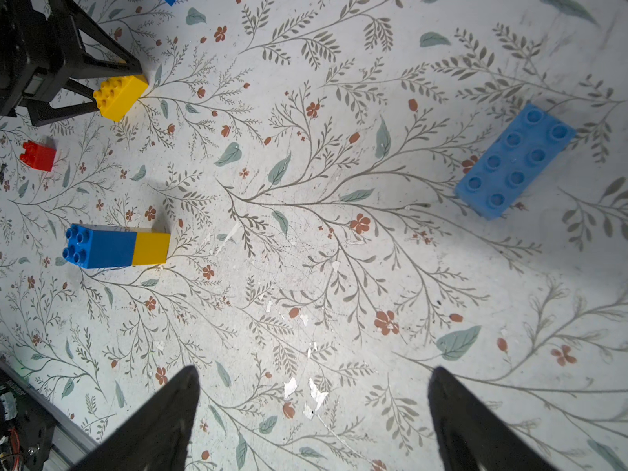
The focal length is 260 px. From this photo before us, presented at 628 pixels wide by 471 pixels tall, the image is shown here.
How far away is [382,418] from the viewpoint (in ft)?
0.68

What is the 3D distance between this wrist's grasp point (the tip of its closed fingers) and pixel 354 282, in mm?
128

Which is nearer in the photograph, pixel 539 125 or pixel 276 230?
pixel 539 125

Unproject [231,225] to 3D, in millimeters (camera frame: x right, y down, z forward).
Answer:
(-83, -10, 266)

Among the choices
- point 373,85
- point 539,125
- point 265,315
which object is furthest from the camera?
point 265,315

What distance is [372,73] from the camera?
22.0 cm

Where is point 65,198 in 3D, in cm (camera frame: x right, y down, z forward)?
(-34.3, -4.8, 36.6)

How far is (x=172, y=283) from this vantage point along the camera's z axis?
29.0cm

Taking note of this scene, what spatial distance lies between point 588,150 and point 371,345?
0.19 m

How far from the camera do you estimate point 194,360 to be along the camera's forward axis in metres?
0.28

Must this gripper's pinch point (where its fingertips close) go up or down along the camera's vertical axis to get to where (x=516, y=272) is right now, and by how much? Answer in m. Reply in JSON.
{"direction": "up", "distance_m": 0.026}

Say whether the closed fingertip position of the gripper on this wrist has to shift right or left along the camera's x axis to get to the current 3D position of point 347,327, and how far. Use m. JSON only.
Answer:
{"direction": "right", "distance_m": 0.027}

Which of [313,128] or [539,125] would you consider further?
[313,128]

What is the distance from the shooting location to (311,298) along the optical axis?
9.17 inches

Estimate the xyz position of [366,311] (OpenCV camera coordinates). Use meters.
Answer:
(0.042, 0.057, 0.216)

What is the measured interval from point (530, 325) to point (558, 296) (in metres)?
0.03

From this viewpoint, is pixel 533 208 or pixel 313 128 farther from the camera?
pixel 313 128

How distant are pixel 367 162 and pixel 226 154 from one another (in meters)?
0.14

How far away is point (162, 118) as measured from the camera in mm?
305

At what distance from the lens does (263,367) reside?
0.811 feet

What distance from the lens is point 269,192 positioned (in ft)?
0.82

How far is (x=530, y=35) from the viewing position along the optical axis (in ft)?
0.59

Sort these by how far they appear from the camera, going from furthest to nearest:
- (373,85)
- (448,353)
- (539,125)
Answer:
(373,85)
(448,353)
(539,125)

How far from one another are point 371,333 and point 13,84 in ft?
1.22

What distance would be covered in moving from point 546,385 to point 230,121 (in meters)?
0.33

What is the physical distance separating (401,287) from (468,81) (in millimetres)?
153

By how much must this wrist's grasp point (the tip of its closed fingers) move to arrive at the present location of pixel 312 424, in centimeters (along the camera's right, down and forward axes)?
(-0.3, 10.2, 13.3)
